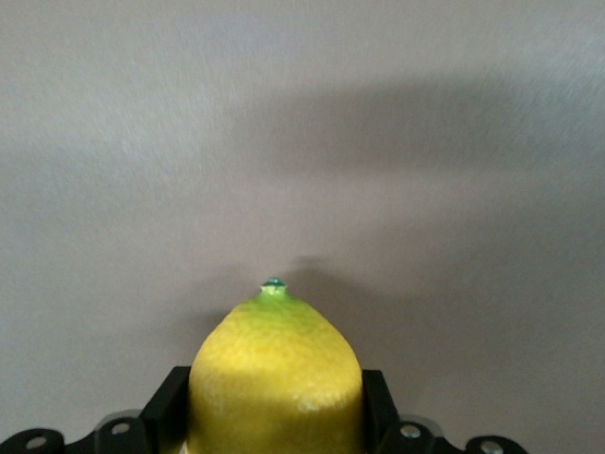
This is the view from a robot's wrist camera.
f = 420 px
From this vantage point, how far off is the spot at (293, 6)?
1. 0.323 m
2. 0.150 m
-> 2
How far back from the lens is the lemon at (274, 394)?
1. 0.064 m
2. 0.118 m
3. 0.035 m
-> 2
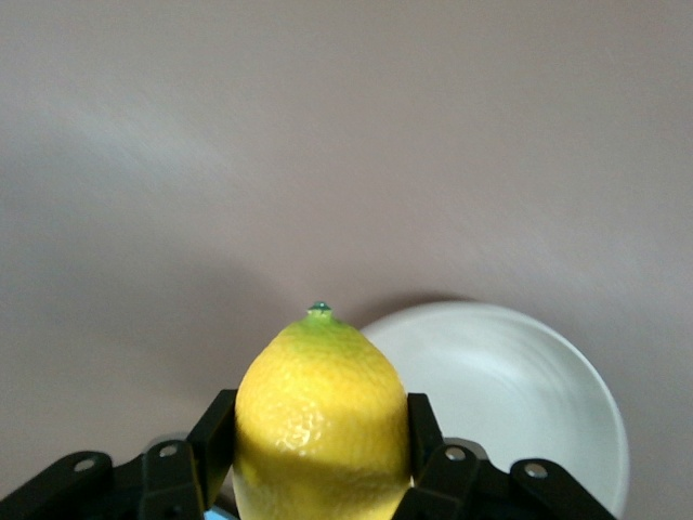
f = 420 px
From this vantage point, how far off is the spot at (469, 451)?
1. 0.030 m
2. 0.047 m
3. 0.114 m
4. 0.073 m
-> 3
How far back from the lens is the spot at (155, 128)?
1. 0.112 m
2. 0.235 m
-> 2
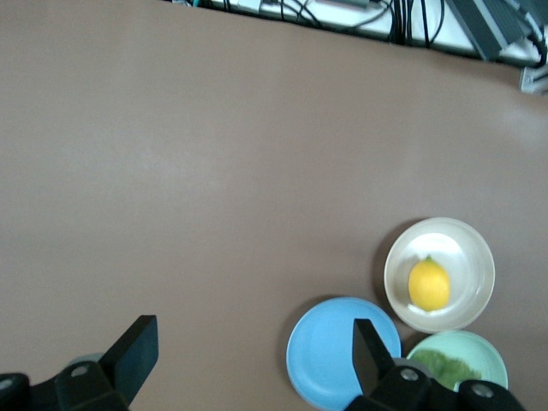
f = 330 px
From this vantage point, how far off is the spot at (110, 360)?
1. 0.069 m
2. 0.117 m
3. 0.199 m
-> 2
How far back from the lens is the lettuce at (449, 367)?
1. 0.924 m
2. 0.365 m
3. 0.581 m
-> 3
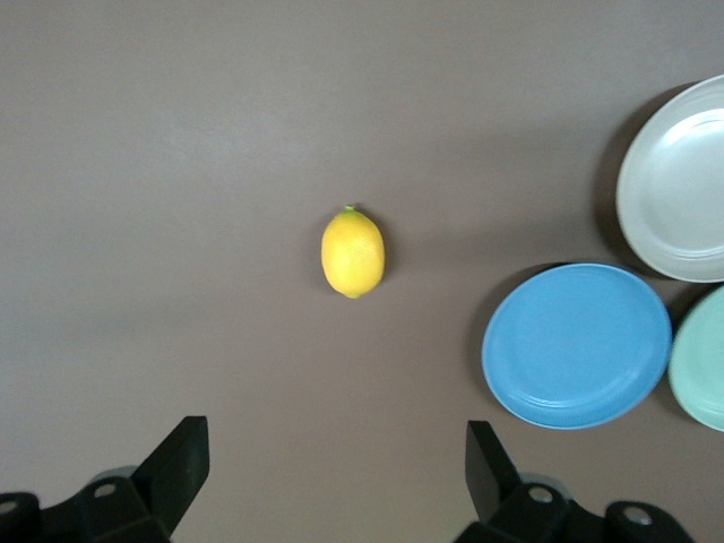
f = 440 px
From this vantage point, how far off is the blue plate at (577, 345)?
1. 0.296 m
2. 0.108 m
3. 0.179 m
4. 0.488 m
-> 4
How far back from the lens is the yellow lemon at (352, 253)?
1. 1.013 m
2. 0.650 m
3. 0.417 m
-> 3
